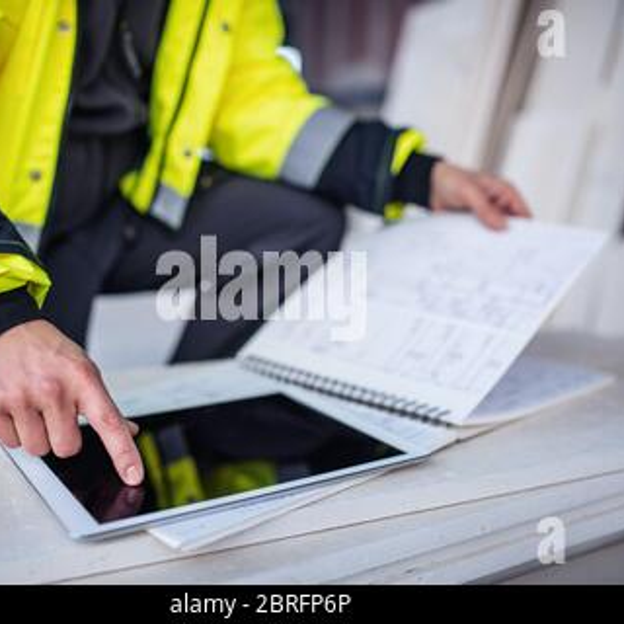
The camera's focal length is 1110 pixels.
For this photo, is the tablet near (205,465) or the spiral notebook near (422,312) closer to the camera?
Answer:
tablet
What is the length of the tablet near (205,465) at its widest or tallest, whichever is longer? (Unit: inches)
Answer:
8.4
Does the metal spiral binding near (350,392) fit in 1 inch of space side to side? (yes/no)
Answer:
yes
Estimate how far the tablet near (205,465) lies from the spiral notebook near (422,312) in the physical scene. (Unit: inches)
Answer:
9.1
